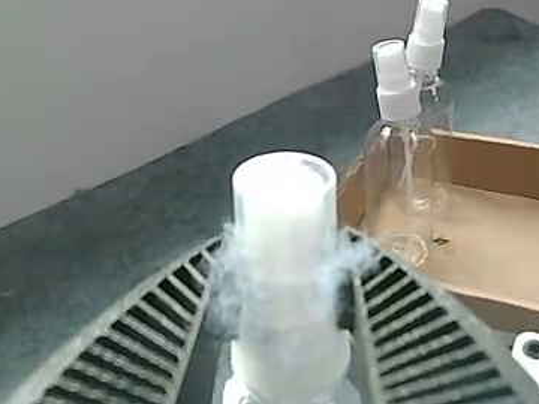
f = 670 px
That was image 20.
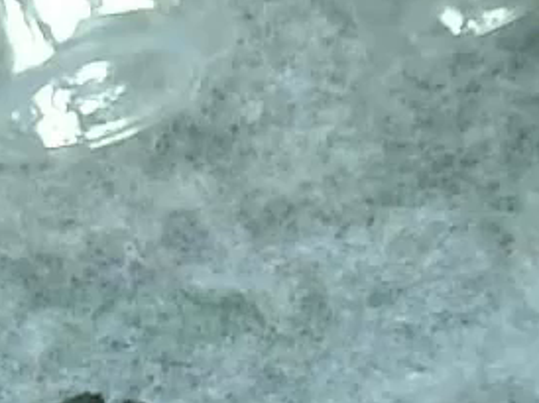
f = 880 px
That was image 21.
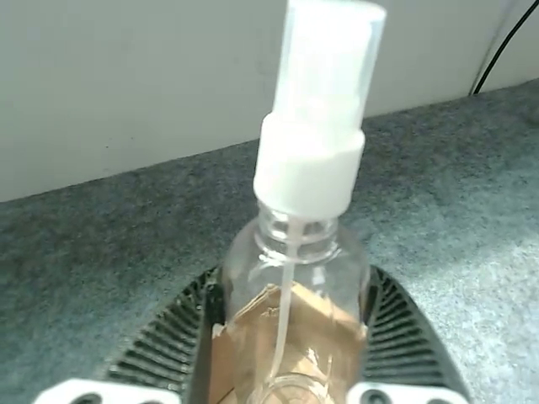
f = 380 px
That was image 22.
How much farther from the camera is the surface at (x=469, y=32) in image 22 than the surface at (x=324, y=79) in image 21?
15.3 cm
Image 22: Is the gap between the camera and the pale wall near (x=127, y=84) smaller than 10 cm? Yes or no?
no
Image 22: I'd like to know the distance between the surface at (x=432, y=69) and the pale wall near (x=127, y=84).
23.4 cm
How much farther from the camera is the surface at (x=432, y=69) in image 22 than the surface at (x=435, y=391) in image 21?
17.3 cm
